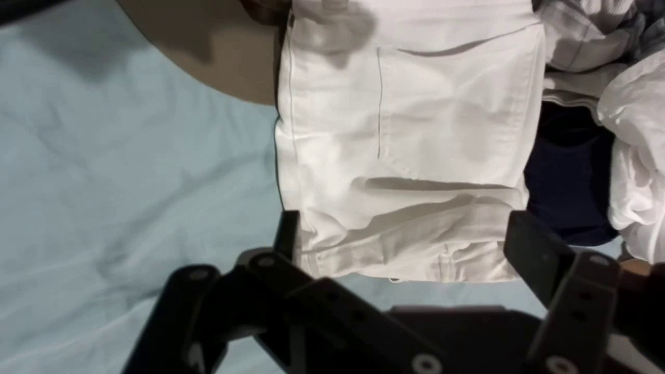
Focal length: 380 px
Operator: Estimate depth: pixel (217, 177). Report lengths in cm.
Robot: 35.5cm
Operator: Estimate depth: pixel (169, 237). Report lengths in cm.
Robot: 36.6cm
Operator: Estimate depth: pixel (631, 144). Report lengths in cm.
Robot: 32.4cm
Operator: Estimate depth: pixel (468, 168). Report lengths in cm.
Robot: 35.6cm
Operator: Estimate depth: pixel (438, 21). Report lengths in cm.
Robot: 28.5cm
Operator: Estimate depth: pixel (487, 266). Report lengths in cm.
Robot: 42.1cm
